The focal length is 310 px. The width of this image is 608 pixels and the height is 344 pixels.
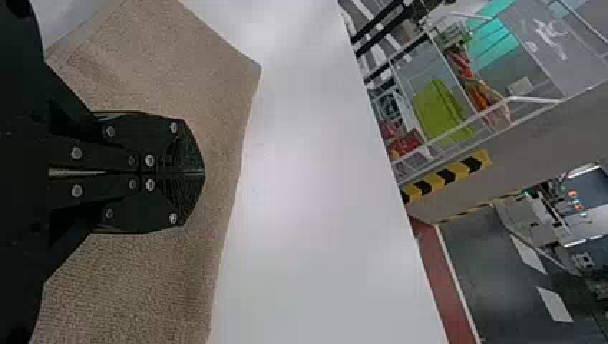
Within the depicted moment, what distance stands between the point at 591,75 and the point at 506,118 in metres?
0.388

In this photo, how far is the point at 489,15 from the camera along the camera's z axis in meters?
2.336

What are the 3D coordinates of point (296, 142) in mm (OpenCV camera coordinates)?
(-18, -41, 457)

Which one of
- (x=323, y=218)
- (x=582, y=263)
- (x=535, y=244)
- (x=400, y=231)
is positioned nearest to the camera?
(x=323, y=218)

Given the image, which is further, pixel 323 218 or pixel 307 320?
pixel 323 218

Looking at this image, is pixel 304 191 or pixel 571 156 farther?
pixel 571 156

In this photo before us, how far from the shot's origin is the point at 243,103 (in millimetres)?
406

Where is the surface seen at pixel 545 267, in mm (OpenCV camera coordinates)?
(5371, 2195, 6991)

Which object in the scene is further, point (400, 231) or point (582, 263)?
point (582, 263)

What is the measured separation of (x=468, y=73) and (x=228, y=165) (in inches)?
68.50

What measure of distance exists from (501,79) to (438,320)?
2263 millimetres

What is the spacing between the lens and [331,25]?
85.3cm

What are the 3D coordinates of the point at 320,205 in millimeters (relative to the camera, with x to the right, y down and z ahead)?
(16, 48, 423)

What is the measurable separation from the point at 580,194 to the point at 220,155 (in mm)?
11925

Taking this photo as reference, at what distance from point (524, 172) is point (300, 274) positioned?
8.441ft

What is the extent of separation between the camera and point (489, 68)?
2302 mm

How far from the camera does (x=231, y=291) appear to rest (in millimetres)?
271

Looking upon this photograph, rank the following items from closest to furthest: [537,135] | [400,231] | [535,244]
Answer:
[400,231] → [537,135] → [535,244]

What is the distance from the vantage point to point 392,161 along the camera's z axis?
1870 millimetres

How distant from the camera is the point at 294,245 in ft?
1.158

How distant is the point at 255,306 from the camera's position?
28.1 centimetres

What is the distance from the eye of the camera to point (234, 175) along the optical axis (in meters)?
0.337

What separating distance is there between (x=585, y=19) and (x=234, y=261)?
263.7 centimetres
